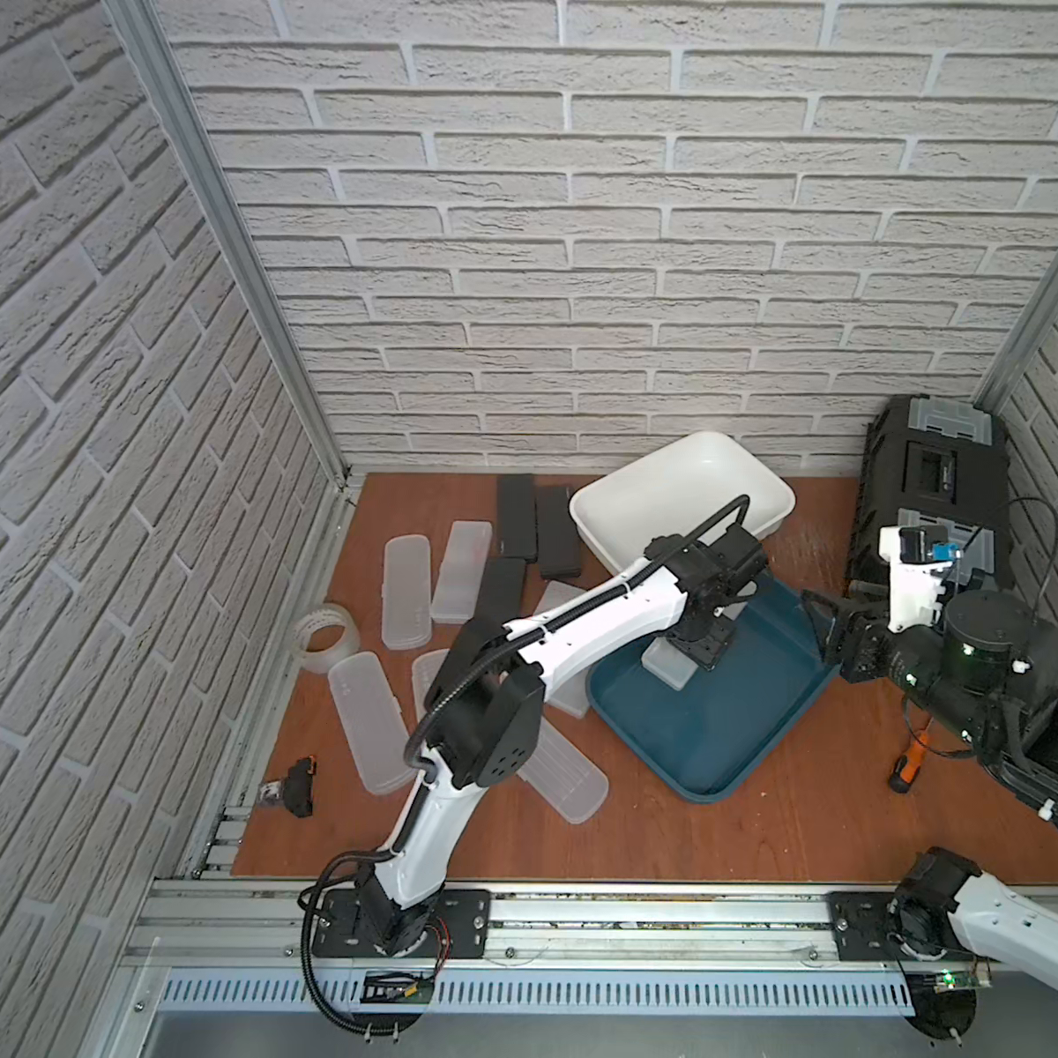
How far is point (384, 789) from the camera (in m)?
0.848
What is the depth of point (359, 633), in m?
1.011
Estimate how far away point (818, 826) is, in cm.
83.4
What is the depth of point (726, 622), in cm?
79.9
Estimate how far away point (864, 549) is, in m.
0.931
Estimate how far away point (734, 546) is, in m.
0.717
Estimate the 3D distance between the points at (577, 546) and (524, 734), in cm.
59.7
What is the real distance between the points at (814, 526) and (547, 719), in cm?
59.5
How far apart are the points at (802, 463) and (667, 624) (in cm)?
75.3
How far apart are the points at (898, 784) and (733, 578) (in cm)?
40.5
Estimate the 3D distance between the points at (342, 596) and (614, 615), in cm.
65.4
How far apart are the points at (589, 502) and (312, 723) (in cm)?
54.8
